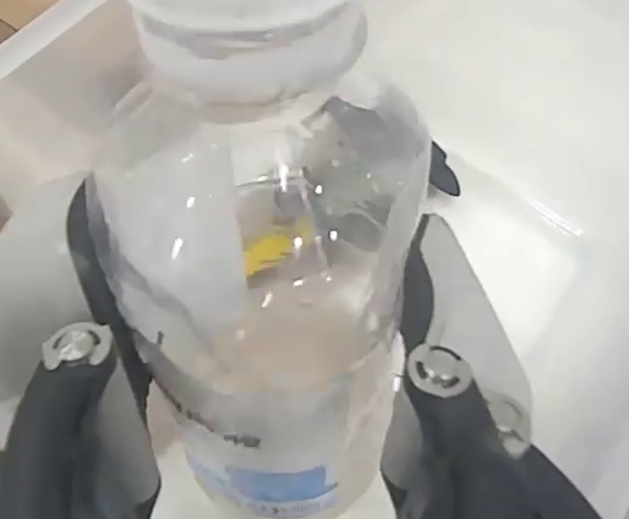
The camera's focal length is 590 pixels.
Input: What's the distance from my viewpoint to the plastic bin at column 592, row 65 in inches? Number only.
Output: 8.2
Input: Who's farther from the camera here, point column 628, row 42 or point column 605, row 236?
Output: point column 605, row 236
Input: Check whether point column 493, row 206 lies at a greater depth than point column 597, row 100.
Output: yes
Input: How far is it from the plastic bin at column 592, row 65 over to point column 628, row 42 in inches? Number only.
Output: 0.6
